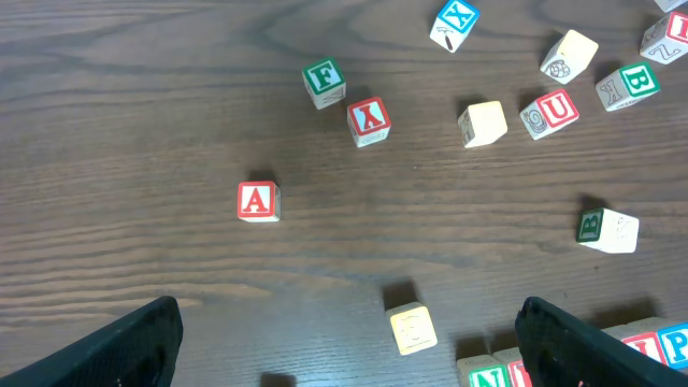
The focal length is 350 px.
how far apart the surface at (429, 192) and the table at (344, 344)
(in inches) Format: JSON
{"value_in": 6}

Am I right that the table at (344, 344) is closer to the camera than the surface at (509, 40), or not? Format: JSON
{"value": true}

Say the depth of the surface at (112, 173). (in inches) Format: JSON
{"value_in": 13}

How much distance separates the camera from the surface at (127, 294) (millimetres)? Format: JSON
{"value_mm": 303}

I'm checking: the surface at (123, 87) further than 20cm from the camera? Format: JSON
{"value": true}

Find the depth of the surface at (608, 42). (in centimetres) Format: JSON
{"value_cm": 36}

